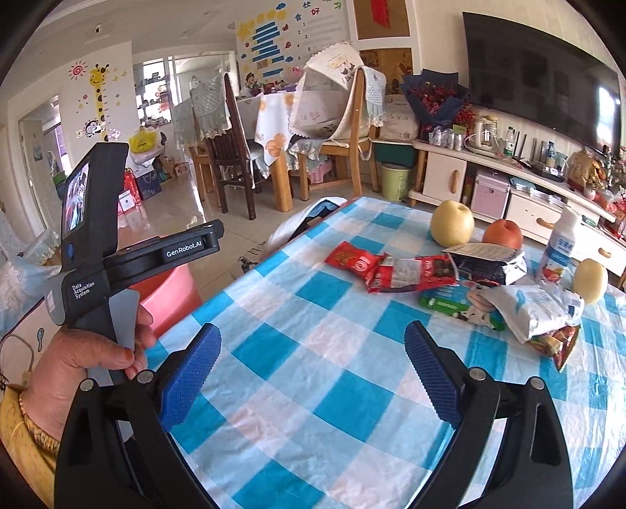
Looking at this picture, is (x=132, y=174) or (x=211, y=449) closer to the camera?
(x=211, y=449)

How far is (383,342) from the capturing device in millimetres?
242

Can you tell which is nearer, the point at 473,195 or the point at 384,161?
the point at 473,195

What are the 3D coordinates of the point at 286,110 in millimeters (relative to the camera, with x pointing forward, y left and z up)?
(1189, 162, 852)

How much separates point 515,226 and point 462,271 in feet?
0.48

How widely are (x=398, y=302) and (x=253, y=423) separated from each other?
216mm

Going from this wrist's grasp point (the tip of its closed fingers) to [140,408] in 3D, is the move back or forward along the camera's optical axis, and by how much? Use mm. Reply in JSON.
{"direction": "back", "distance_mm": 81}

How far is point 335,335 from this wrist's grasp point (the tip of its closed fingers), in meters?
0.14

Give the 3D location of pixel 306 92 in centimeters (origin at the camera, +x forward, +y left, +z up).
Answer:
(116.1, 4.8, 97.2)

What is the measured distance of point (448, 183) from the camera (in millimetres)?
1229

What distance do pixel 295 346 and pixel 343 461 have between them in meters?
0.13

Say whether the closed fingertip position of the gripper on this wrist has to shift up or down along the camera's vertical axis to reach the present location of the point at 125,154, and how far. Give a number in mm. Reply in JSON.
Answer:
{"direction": "up", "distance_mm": 110}

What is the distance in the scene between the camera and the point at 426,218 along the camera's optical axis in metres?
0.46

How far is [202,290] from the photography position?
1.03 metres

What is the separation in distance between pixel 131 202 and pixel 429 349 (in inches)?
126.26

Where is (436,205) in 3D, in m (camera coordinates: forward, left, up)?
(1.411, -0.797, 0.353)

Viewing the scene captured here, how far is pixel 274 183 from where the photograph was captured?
148.3 cm

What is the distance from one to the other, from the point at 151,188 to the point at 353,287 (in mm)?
3196

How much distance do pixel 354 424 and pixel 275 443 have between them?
2.80 inches

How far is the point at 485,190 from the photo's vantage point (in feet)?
3.48

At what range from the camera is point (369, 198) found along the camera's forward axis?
553 millimetres

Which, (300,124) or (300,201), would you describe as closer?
(300,124)

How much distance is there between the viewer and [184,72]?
116.68 inches

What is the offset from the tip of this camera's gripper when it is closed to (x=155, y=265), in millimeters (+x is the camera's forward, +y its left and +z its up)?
(2, 104, 32)

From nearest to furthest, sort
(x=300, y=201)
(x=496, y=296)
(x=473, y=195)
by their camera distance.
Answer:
1. (x=496, y=296)
2. (x=473, y=195)
3. (x=300, y=201)

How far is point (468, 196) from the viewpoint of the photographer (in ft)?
3.99

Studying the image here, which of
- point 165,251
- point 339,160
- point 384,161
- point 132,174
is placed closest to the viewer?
point 165,251
